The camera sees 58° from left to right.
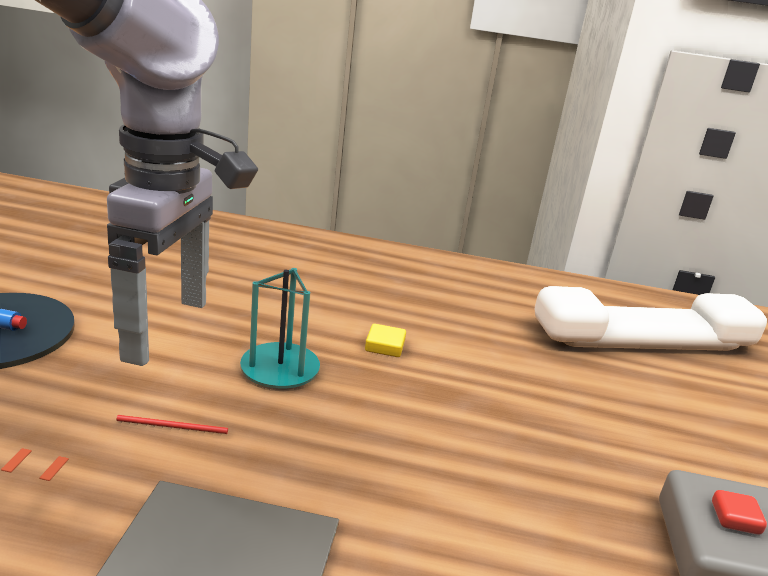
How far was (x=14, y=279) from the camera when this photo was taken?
39.25 inches

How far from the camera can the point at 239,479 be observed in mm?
693

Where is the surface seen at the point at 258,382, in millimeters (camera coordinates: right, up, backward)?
(-152, -114, -832)

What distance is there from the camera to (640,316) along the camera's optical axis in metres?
1.03

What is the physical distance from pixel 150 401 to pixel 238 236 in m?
0.50

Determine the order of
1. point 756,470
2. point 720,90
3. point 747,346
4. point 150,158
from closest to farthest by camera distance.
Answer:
1. point 150,158
2. point 756,470
3. point 747,346
4. point 720,90

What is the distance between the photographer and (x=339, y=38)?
2.05 meters

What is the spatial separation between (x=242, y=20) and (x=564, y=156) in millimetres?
1193

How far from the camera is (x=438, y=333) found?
1.01 meters

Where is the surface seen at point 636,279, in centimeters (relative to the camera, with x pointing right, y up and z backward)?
(51.1, 1.7, -139.3)

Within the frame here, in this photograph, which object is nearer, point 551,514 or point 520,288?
point 551,514

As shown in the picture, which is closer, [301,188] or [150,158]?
[150,158]

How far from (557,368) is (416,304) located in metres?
0.24

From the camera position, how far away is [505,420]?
836 millimetres

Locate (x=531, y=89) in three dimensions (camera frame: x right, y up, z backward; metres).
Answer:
(0.433, 0.582, -2.021)

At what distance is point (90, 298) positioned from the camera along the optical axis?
97.5 cm

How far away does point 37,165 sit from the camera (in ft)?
8.58

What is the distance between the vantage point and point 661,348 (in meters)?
1.04

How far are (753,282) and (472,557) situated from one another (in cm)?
100.0

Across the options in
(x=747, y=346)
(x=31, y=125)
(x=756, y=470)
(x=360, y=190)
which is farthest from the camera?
(x=31, y=125)

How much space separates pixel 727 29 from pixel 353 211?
130.1 cm

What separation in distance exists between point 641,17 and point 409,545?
1004 mm

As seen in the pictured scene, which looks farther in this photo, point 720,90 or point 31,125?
point 31,125
